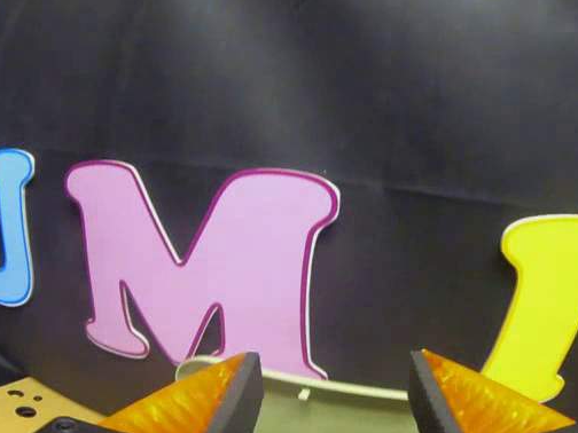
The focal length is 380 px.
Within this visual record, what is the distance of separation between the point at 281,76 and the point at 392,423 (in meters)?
0.34

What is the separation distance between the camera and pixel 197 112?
1.187 feet

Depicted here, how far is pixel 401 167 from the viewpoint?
31.9 centimetres

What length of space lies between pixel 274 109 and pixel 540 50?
11.04 inches

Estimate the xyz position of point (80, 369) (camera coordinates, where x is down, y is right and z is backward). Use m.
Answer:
(0.307, -0.379, -0.519)

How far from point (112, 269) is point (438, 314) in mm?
382

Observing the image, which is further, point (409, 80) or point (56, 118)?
point (56, 118)

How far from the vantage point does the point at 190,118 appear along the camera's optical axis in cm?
36.4

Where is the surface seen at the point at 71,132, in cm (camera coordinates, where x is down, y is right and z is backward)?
(-11.7, -28.7, -40.5)

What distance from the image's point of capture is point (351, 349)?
0.37 meters

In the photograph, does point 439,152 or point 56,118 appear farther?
point 56,118

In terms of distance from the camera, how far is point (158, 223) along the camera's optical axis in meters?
0.39

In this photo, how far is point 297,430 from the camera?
0.623ft

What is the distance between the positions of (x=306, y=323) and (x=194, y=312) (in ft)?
0.43

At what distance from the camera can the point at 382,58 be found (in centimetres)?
30.9

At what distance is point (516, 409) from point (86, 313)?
0.53 metres

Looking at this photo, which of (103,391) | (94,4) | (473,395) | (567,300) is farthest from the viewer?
(103,391)

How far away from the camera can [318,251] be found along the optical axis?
1.157ft

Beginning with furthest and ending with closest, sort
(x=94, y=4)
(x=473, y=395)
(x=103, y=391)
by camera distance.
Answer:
(x=103, y=391), (x=94, y=4), (x=473, y=395)

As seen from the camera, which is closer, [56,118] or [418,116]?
[418,116]

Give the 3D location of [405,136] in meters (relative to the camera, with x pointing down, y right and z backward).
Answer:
(-0.082, 0.104, -0.314)

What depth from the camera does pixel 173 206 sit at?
38.3cm

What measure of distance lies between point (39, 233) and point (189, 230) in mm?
272
